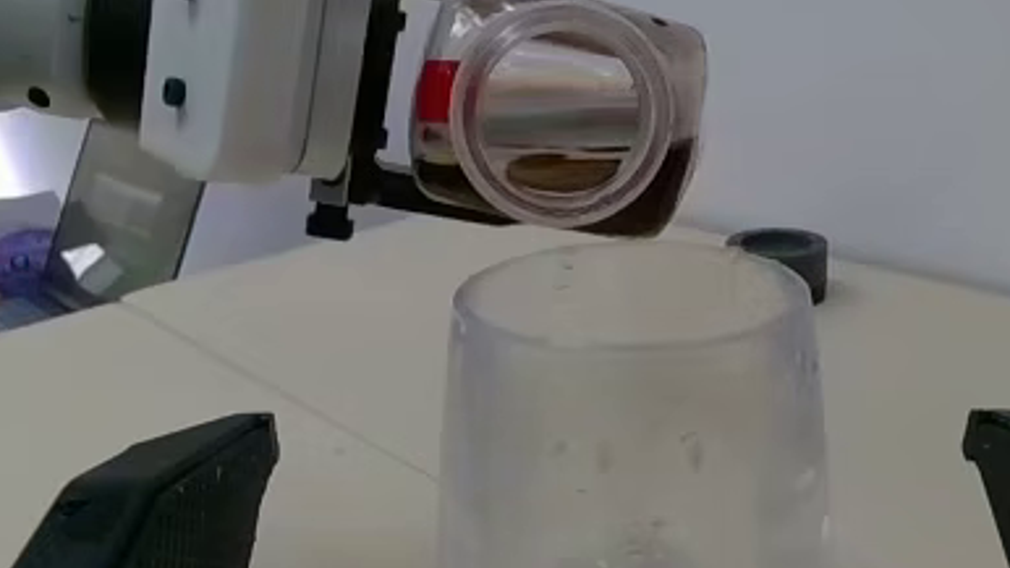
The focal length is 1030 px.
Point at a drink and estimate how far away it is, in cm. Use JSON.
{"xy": [558, 202], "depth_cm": 19.5}
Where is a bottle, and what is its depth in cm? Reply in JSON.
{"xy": [563, 111], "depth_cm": 18.7}
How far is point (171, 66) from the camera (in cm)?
20.3
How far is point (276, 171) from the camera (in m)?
0.207
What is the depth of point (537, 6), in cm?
18.4
